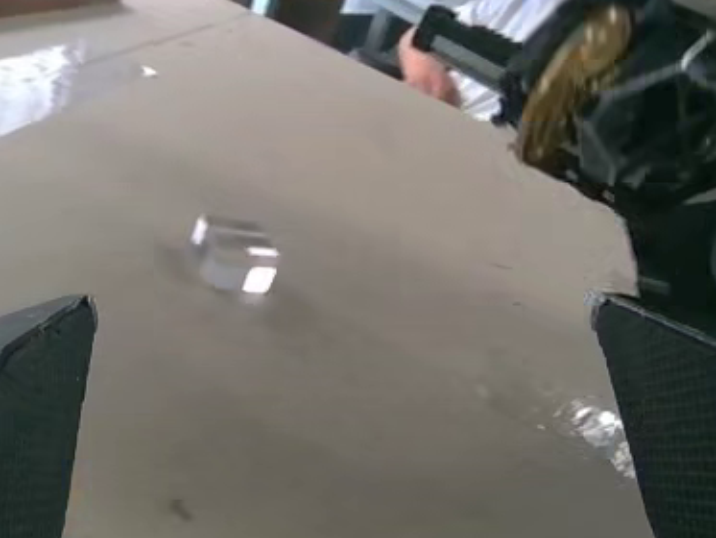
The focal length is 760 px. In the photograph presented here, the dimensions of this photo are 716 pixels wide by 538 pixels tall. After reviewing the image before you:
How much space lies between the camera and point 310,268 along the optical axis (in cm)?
35.4

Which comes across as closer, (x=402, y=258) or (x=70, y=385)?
(x=70, y=385)

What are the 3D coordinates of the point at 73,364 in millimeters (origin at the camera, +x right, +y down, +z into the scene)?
(-36, 12, 92)

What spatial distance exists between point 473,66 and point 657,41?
0.042 metres

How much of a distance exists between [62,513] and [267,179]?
341 mm

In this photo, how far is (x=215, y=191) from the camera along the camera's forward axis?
37.8cm

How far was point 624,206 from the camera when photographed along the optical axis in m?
0.183

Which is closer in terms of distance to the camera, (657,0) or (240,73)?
(657,0)

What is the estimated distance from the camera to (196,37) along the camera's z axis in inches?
22.79

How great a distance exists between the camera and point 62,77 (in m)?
0.416

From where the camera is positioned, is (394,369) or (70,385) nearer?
(70,385)

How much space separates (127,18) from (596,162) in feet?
1.533

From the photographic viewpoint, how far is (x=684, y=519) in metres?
0.084

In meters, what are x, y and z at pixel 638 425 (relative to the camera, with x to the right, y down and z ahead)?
(0.034, 0.019, 0.095)

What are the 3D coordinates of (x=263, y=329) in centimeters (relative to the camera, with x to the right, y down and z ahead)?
(-3.8, 2.4, 29.9)

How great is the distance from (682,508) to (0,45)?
1.444ft

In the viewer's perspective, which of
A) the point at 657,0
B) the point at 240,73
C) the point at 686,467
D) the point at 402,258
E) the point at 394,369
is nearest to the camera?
the point at 686,467

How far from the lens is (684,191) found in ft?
0.576

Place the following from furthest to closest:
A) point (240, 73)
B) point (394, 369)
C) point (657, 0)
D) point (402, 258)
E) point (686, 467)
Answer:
1. point (240, 73)
2. point (402, 258)
3. point (394, 369)
4. point (657, 0)
5. point (686, 467)

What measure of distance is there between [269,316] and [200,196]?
0.088 meters

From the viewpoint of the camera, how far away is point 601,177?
0.587 feet

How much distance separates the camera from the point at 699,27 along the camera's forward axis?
0.163 metres

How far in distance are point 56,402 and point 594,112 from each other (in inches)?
5.24
